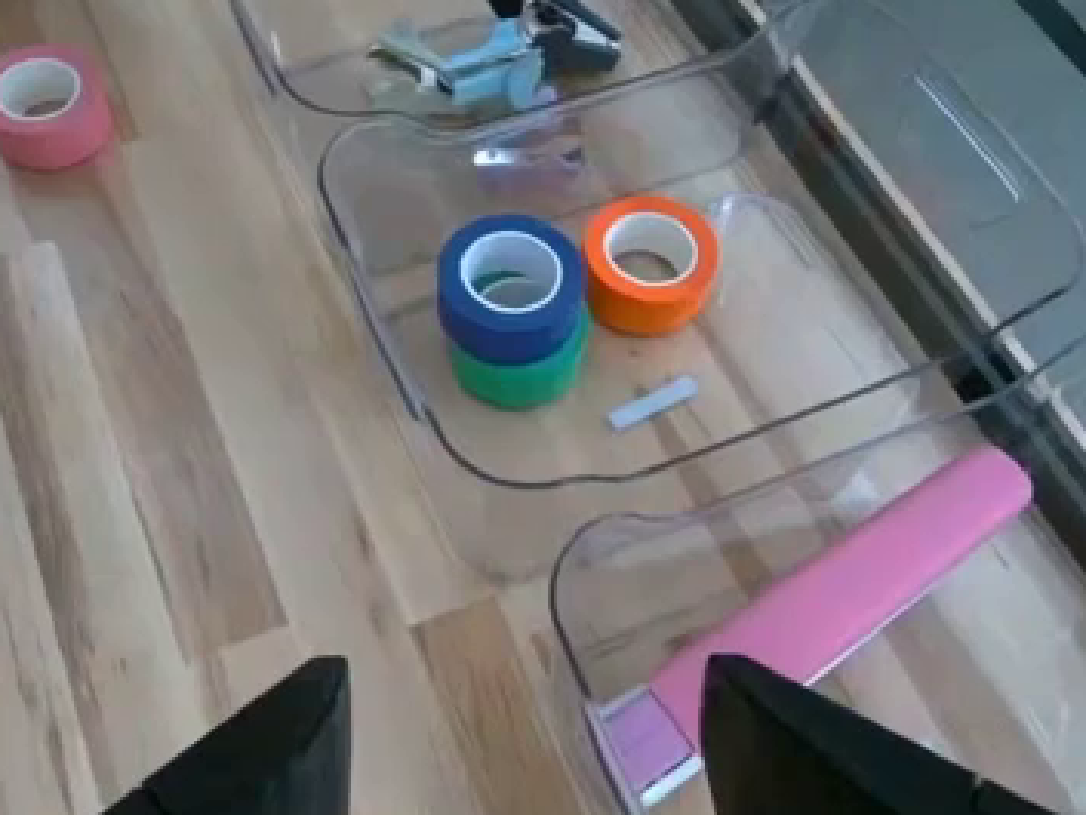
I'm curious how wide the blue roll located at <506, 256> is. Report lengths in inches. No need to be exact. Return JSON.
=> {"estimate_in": 2}
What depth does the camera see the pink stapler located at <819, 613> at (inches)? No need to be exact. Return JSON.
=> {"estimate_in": 13}
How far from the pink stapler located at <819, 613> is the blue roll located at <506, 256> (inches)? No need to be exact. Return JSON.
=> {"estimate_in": 8}
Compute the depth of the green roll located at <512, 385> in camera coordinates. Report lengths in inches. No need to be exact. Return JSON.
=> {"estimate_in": 17}
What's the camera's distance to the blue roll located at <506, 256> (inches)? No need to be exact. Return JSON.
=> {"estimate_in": 17}
